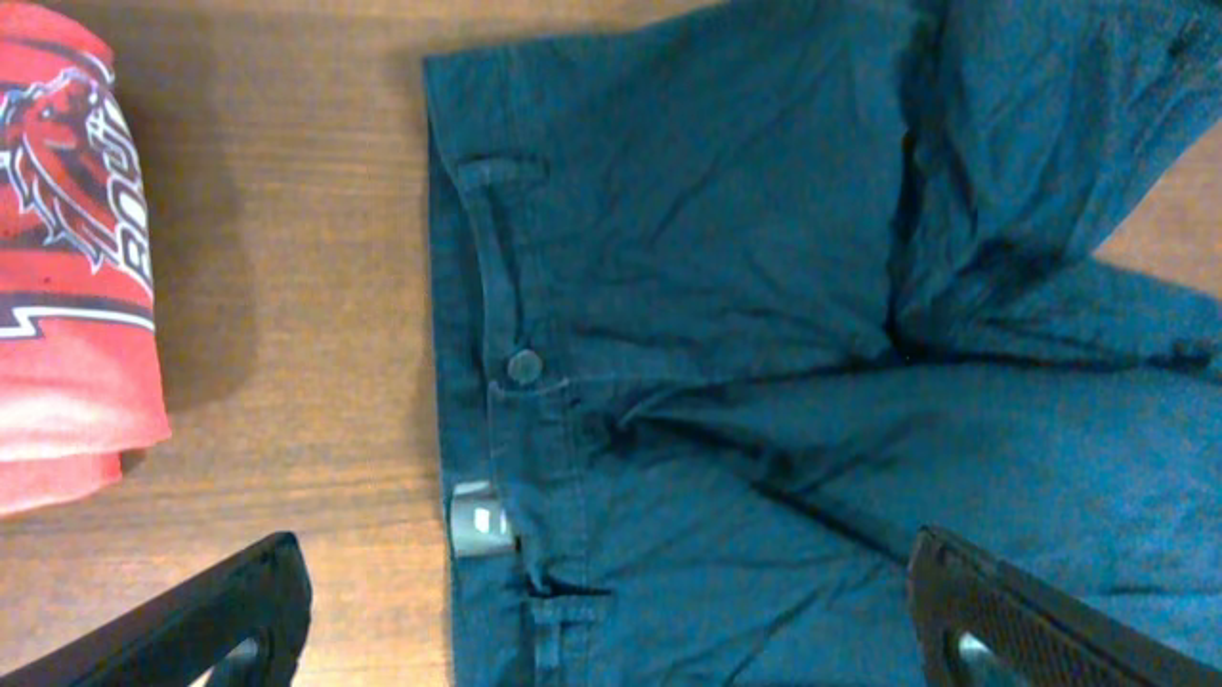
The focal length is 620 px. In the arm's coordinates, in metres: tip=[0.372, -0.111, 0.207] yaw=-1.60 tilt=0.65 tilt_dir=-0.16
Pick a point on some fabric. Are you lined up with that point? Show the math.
Fabric: at (799, 352)
Where the gripper would land if it went straight down: (568, 495)
Offset right in the image ≈ 0.117 m
Offset up in the image ≈ 0.071 m
Image right, in the arm's axes = (cos(yaw), sin(yaw)) = (cos(-1.60), sin(-1.60)) = (-0.029, -1.000)
Image up, in the arm's axes = (-sin(yaw), cos(yaw)) = (1.000, -0.029)
Move = offset right × image right + offset up × image up = 0.117 × (-0.029, -1.000) + 0.071 × (1.000, -0.029) = (0.068, -0.119) m
New position = tip + move = (0.372, -0.111) + (0.068, -0.119) = (0.440, -0.230) m
Distance to move = √(0.068² + (-0.119)²) = 0.137 m
Lined up (within 0.02 m)? 0.137 ≥ 0.02, so no
